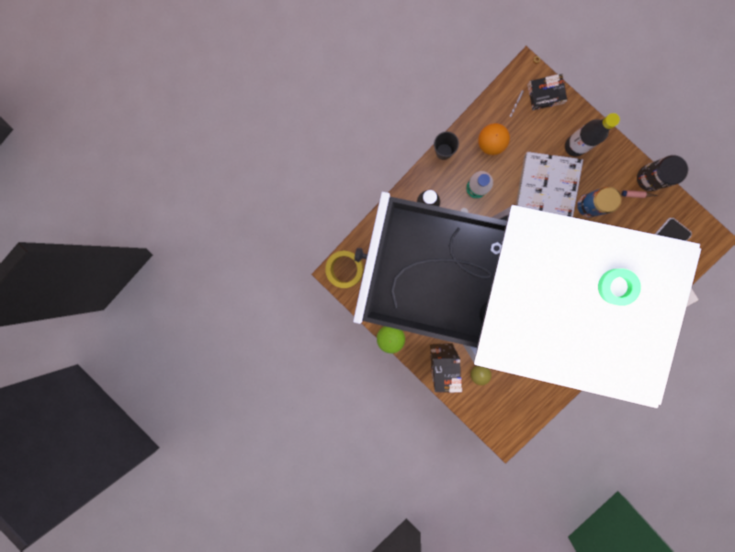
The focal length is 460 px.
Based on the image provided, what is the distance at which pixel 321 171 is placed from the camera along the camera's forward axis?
2.004m

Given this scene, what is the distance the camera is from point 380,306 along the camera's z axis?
89.3cm

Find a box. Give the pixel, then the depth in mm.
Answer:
(547, 92), 1222 mm

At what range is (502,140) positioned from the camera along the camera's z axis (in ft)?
3.919

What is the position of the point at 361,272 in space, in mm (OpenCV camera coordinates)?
(-17, -9, 1266)

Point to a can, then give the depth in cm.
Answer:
(662,173), 112.4 cm

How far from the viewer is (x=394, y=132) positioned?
196.8 cm

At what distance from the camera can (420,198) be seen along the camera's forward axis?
3.719 ft

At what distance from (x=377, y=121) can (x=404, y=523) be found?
1.744 meters

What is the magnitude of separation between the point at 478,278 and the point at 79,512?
2330mm

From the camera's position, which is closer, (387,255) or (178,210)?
(387,255)

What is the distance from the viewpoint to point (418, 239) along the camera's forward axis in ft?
2.894

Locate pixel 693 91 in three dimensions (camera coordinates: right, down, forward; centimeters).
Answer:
(131.9, -74.6, 184.8)

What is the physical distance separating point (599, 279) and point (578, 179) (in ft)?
1.947

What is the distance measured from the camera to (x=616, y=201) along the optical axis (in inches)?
44.30

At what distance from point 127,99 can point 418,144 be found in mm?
1341

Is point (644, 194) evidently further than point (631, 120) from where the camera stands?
No

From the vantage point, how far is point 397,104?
1963 mm

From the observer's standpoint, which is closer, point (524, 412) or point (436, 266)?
point (436, 266)
